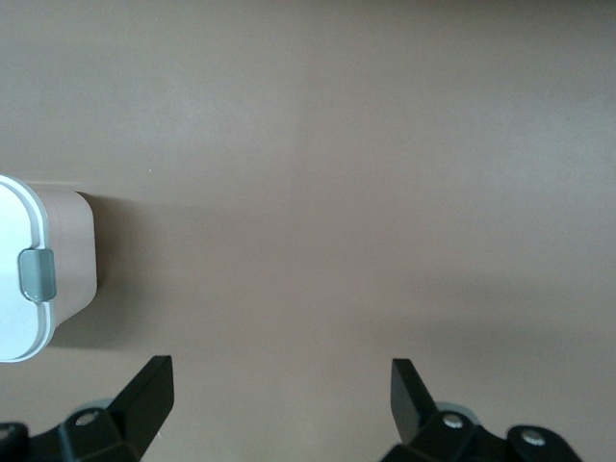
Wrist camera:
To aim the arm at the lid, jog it 29.8 cm left and 0.7 cm up.
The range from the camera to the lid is 40.3 cm.
